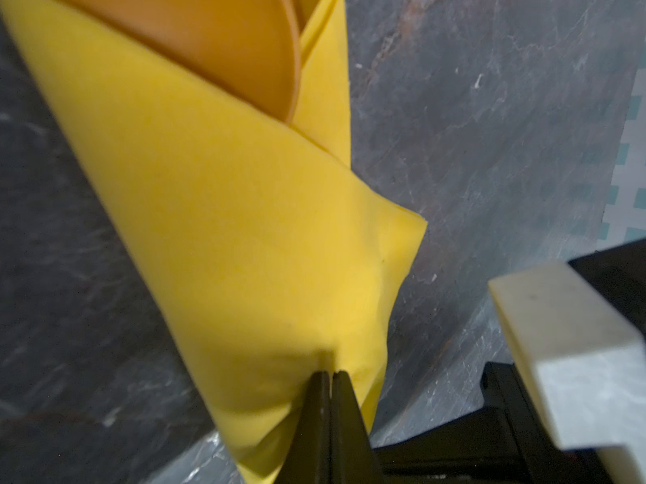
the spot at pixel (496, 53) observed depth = 13.2 cm
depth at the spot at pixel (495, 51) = 13.2 cm
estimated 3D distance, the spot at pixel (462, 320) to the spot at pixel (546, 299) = 13.0 cm
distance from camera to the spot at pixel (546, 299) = 6.5 cm
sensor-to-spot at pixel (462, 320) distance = 18.3 cm
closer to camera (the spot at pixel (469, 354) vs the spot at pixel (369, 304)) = the spot at pixel (369, 304)
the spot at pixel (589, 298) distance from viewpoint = 6.0 cm
